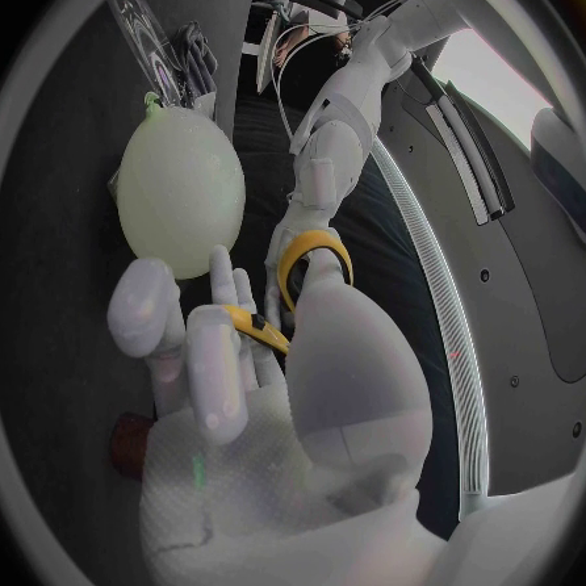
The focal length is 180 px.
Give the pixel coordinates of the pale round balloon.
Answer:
[180, 192]

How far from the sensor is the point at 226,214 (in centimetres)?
17.1

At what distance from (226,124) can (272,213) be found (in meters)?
0.519

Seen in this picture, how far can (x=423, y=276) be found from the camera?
1310 mm

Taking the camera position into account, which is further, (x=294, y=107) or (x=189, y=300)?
(x=294, y=107)

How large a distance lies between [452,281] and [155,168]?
65.45 inches

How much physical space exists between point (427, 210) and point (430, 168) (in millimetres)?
371

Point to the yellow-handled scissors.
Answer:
(314, 239)

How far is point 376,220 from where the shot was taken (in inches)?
54.02

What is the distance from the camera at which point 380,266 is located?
1.147 meters

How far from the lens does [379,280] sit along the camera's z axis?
1.082m

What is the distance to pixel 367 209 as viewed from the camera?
4.549 feet

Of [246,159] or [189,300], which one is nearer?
[189,300]

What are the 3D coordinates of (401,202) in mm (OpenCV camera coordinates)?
(1159, -782, 1609)

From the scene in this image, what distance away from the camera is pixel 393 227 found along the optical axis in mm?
1433

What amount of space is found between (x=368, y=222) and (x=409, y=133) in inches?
50.97

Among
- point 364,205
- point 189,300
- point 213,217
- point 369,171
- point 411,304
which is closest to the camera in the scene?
point 213,217

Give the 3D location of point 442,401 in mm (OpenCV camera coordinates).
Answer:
(1014, 580, 859)

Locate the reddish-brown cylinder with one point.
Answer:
(129,444)

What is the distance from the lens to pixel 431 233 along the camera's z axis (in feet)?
4.160
